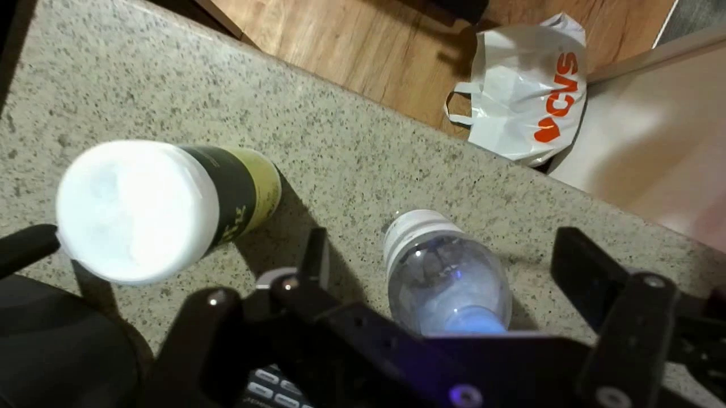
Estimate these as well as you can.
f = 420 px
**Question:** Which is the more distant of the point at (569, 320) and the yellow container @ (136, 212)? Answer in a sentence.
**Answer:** Of the point at (569, 320) and the yellow container @ (136, 212), the one sitting further away is the point at (569, 320).

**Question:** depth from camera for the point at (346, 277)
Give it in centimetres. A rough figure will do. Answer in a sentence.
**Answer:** The range from the camera to the point at (346, 277) is 46 cm.

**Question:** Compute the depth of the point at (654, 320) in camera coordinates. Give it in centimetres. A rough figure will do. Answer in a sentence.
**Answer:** The camera sees the point at (654, 320) at a depth of 9 cm.

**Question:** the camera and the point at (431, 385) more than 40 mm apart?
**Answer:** yes

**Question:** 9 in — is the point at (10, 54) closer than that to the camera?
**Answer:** no

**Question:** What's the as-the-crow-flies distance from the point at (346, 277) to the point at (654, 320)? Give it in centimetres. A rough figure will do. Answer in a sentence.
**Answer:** As the crow flies, the point at (346, 277) to the point at (654, 320) is 38 cm.

